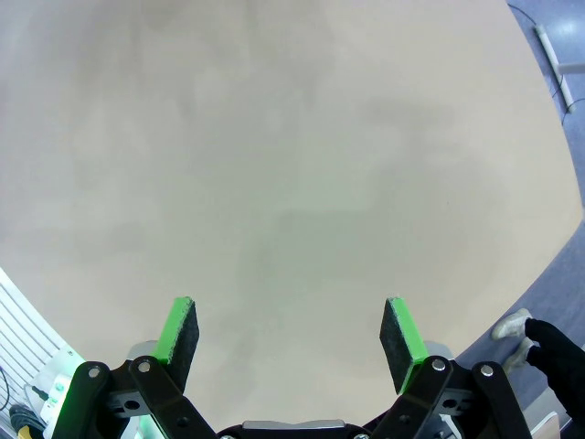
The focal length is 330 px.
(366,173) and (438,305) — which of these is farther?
(438,305)

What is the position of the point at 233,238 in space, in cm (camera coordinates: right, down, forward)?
(-5.0, 1.0, 27.1)

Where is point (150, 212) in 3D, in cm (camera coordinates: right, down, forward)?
(-11.7, -1.1, 25.4)

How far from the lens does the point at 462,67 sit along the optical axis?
265mm

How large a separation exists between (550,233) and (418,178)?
23.5cm

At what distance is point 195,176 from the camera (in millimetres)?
253

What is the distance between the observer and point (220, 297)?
0.928ft

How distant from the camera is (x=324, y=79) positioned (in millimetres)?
249

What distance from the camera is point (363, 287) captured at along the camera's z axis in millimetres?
305

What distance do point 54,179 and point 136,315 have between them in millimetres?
143

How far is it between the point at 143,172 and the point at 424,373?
241 millimetres

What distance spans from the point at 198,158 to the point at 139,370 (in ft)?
0.640

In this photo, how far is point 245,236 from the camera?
0.894 ft

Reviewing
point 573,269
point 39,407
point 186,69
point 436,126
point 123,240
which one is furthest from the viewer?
point 573,269

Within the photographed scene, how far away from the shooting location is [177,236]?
0.263 meters

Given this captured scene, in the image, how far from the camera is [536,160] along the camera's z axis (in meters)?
0.307

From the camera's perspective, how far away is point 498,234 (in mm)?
321

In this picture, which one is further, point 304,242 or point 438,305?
point 438,305

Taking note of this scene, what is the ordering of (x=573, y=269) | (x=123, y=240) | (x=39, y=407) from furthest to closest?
1. (x=573, y=269)
2. (x=39, y=407)
3. (x=123, y=240)

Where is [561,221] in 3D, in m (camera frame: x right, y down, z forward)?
(0.360, -0.007, 0.341)

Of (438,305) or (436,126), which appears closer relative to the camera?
(436,126)

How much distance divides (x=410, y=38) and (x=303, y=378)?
347 mm

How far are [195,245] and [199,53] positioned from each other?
157 millimetres
